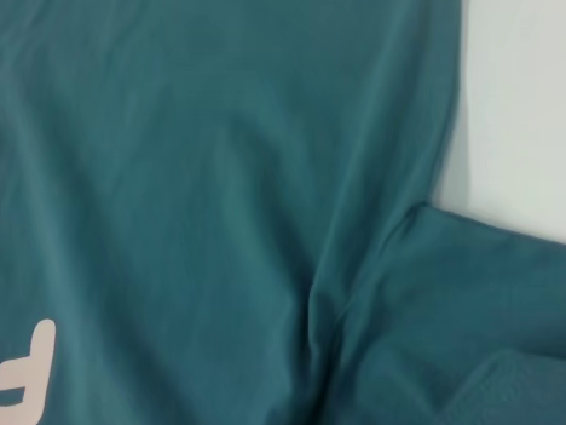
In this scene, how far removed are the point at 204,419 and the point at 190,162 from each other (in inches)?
4.37

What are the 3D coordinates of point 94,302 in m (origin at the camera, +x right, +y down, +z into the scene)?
(-0.079, 0.038, 0.309)

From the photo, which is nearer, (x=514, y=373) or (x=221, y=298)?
(x=514, y=373)

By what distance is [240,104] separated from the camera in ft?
1.057

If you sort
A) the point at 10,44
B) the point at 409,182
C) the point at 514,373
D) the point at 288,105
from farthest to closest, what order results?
1. the point at 10,44
2. the point at 288,105
3. the point at 409,182
4. the point at 514,373

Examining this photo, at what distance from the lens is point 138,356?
28.8 cm

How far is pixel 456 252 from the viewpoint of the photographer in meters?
0.251

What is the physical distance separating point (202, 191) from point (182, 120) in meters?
0.041

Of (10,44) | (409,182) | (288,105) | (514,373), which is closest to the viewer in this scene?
(514,373)

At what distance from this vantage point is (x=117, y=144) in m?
0.342

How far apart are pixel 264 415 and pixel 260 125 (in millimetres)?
127

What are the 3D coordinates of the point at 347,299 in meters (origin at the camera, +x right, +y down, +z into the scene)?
(0.023, 0.031, 0.259)

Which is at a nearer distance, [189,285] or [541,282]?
[541,282]

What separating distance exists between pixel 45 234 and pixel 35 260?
0.043 ft

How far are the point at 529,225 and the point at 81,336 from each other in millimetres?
181

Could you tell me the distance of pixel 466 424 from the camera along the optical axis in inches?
9.08

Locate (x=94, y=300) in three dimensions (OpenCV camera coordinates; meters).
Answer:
(-0.079, 0.037, 0.309)

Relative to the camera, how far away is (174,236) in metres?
0.307

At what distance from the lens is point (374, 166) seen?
27.5 centimetres

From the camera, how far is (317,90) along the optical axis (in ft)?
1.011

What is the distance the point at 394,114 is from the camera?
0.932 feet

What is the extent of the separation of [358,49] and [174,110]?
0.293 ft

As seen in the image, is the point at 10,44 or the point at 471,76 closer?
the point at 471,76
